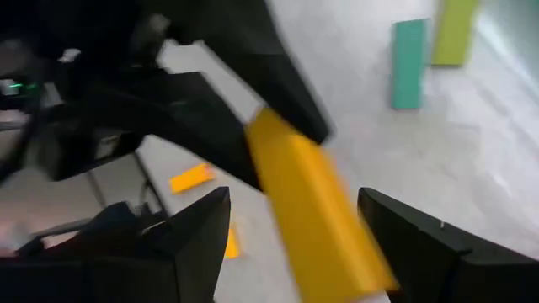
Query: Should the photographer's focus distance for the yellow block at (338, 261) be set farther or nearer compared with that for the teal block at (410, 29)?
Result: nearer
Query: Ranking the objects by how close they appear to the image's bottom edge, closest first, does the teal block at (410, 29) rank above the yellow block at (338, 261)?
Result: no
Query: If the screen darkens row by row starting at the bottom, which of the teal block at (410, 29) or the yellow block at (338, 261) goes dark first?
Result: the yellow block
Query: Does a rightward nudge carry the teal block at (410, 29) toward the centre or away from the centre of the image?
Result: away from the centre
